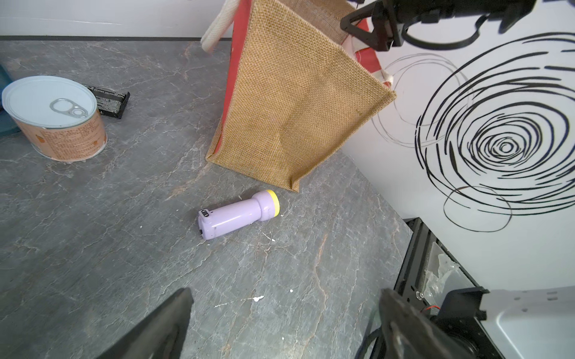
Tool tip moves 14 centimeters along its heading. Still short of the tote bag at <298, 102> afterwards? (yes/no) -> yes
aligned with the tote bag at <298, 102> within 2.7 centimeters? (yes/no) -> no
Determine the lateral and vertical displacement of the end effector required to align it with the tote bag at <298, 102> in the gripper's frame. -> 1.9 centimeters to the right, then 5.3 centimeters up
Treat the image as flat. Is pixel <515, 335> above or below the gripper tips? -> below
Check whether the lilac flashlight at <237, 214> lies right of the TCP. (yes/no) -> no
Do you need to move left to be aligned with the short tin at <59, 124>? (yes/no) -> yes
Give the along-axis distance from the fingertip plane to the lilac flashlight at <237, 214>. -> about 18.3 centimeters
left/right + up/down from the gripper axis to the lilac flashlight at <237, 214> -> 7.0 centimeters to the left, then 8.8 centimeters down
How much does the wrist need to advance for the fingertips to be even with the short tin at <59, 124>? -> about 16.6 centimeters
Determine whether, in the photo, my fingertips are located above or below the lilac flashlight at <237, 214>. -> below
